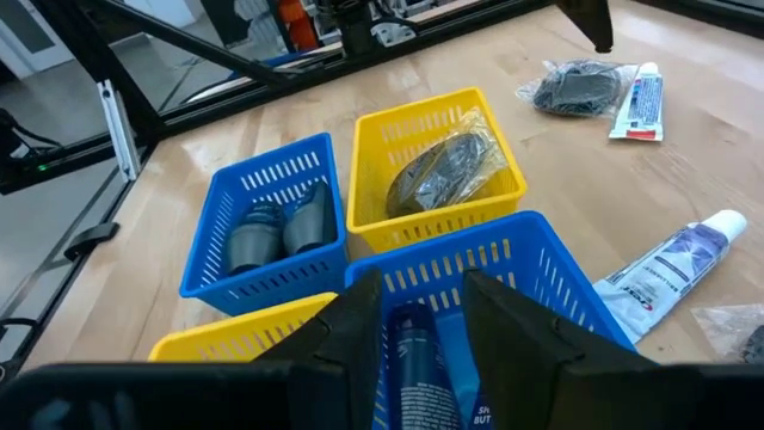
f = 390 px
Which would a lidar pulse from the camera bounce back from sooner: the tube or the packet @ (448, 167)?
Answer: The tube
Ranked by vertical place in the image, with rank 1 nearest the top edge, which of the packet @ (448, 167) or the tube has the higher-numbered rank?
Answer: The tube
Suppose the image is mirrored top-to-bottom; is the tube then positioned higher in it than the packet @ (448, 167)?
Answer: Yes
To get the tube sharp after focusing on the packet @ (448, 167), would the focus have to move farther out?
Answer: No
